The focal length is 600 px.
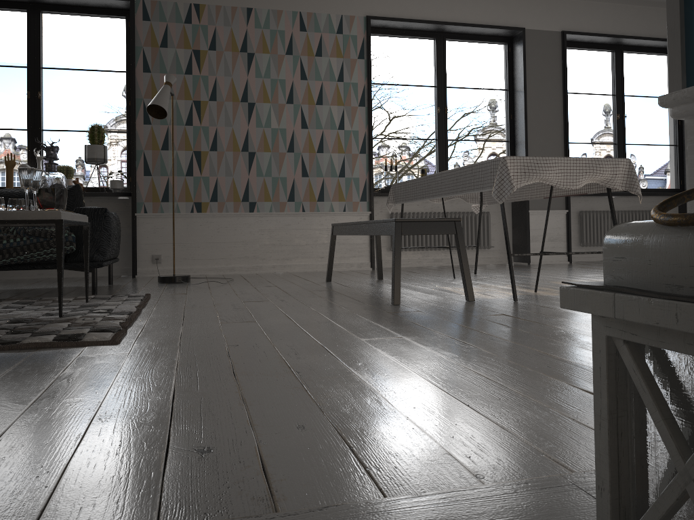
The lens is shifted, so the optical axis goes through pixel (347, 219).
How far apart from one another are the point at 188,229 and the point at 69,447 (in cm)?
474

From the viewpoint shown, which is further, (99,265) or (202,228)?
(202,228)

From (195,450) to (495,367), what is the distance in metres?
0.91

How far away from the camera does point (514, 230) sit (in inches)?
269

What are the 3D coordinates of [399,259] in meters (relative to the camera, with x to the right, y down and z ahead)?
(0.28, 0.22, 3.18)

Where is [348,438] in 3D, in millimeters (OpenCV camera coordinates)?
(3, 407, 1113)

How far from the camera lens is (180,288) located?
4.37 metres

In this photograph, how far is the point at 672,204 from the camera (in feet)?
2.03

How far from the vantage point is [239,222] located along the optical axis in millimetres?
5841

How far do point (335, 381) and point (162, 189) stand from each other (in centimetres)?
452

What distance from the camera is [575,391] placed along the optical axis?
4.66ft

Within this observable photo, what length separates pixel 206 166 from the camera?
5782 millimetres

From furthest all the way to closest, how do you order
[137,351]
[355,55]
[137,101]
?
[355,55]
[137,101]
[137,351]

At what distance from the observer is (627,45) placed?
7.23 metres

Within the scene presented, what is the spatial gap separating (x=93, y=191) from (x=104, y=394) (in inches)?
184

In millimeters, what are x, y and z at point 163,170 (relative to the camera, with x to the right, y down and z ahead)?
(-1738, -463, 5683)

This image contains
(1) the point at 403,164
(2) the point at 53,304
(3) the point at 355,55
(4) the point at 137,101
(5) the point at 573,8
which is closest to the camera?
(2) the point at 53,304

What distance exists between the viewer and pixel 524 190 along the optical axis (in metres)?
4.53

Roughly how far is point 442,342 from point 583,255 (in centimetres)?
560

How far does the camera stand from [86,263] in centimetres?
340

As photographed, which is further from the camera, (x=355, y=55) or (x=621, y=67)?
(x=621, y=67)

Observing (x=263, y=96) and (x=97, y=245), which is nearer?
(x=97, y=245)

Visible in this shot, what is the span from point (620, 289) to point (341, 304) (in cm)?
268
